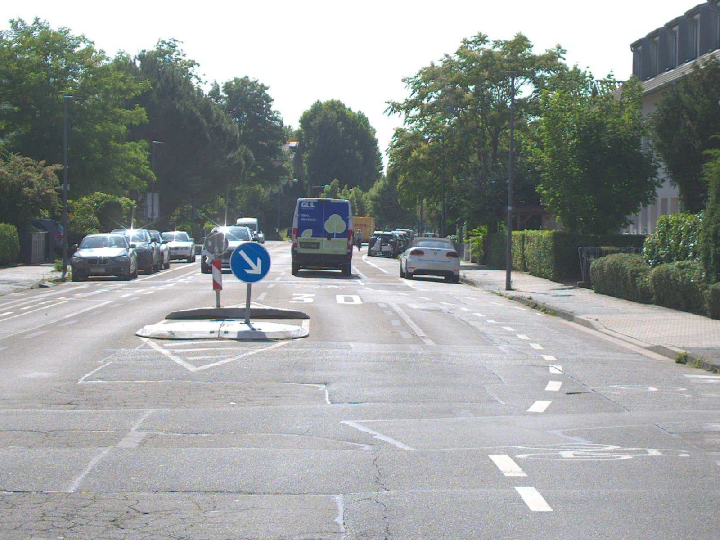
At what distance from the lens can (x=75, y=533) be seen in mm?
7704

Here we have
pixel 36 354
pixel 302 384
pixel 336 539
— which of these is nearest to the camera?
pixel 336 539

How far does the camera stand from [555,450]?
10.9 metres

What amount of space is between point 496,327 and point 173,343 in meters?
6.30

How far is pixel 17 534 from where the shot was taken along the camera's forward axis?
25.2 ft

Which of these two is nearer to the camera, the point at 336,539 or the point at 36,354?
the point at 336,539

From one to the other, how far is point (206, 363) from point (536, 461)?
7447 millimetres

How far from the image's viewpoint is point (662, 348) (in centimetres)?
2168

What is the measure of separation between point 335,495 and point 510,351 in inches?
421

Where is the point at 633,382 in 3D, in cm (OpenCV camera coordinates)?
(281, 115, 1583)

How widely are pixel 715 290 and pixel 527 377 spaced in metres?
13.2

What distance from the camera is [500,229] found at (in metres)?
71.1

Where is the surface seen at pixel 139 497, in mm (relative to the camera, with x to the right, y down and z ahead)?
(-1257, 1289, 8794)

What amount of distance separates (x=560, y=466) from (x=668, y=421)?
286 centimetres

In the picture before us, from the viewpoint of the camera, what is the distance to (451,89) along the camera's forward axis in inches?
2750

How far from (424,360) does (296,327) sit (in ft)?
13.9

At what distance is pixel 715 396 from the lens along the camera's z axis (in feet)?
48.7

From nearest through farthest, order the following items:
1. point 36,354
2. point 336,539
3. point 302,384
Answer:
point 336,539
point 302,384
point 36,354

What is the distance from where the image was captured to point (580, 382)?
15858 millimetres

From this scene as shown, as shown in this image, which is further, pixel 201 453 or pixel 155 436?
pixel 155 436

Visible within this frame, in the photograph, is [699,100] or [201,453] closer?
[201,453]

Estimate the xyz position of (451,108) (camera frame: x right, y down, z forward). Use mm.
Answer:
(4224, -7405, 71138)

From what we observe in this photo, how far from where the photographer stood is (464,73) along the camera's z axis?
68890mm
